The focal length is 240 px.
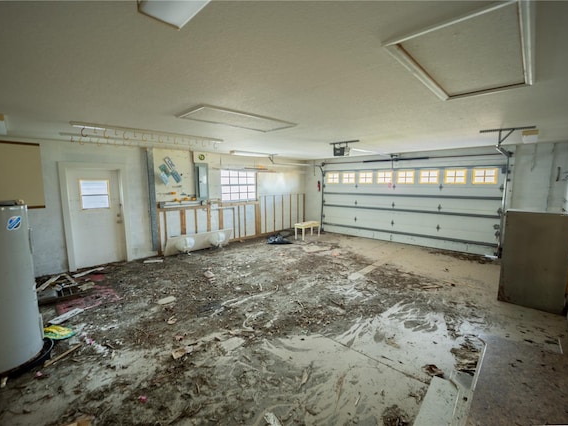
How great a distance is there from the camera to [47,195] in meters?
4.37

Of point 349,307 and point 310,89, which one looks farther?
point 349,307

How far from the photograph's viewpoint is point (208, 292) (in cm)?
390

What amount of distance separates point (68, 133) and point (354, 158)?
23.7 feet

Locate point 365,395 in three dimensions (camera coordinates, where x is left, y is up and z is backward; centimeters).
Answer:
(-67, -150, -203)

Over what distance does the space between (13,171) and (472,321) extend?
6.23 m

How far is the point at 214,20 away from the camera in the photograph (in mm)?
1187

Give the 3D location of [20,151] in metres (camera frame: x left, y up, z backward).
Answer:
(3.44, 0.80, -3.08)

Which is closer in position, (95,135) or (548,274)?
(548,274)

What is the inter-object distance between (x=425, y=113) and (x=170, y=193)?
5.37m

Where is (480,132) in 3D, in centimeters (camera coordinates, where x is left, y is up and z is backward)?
(-321, 132, -412)

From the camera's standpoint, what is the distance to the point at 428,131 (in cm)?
399

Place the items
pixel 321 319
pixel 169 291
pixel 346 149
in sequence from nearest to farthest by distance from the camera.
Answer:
pixel 321 319, pixel 169 291, pixel 346 149

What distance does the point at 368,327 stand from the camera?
302 cm

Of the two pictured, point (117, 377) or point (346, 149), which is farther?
point (346, 149)

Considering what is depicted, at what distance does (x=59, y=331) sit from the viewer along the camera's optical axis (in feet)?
9.09

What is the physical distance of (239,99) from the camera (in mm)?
2334

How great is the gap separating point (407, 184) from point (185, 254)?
642 cm

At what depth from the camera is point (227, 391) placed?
204 cm

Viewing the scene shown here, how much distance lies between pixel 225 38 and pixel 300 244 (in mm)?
6165

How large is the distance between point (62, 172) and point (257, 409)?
5248 millimetres

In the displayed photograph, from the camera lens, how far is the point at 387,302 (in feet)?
12.0

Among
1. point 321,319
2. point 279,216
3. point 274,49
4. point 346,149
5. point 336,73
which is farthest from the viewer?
point 279,216
